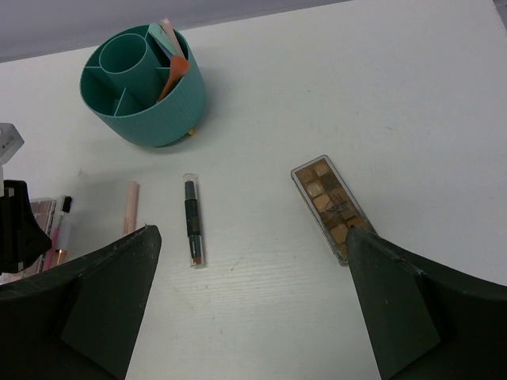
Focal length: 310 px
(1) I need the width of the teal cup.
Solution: about 149 millimetres
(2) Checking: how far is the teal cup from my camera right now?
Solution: about 372 millimetres
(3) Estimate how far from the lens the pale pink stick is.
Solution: about 420 millimetres
